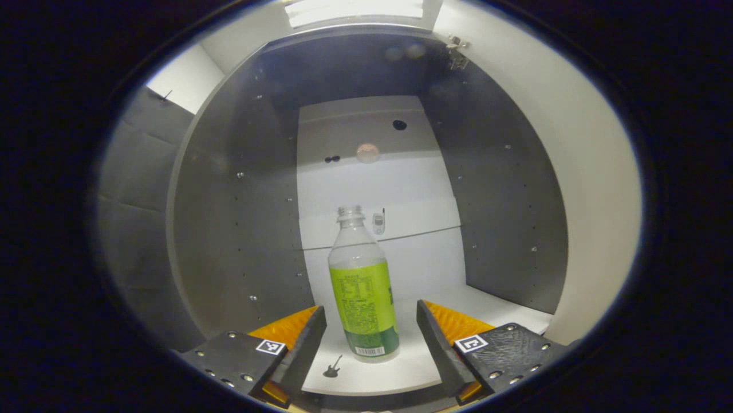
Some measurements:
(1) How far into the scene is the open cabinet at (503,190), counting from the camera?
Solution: Estimated at 22.8 cm.
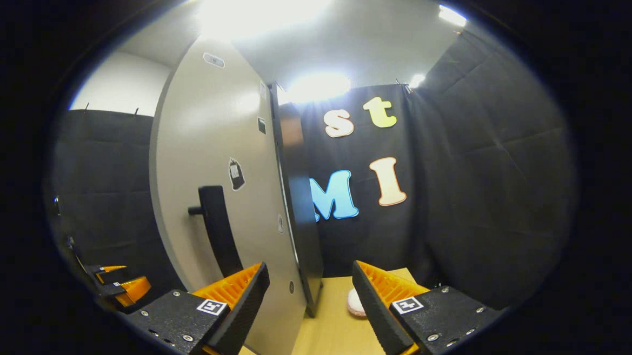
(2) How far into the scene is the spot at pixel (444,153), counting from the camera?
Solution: Estimated at 73.3 cm.
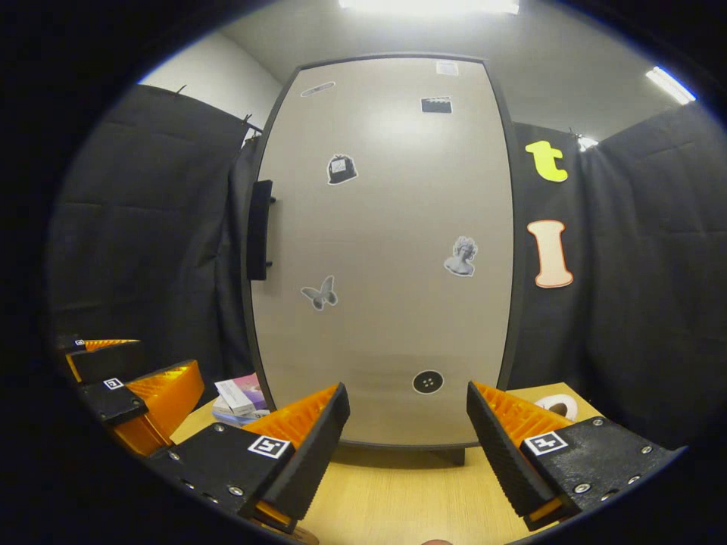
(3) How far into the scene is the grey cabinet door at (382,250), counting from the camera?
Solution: Estimated at 19.1 cm.
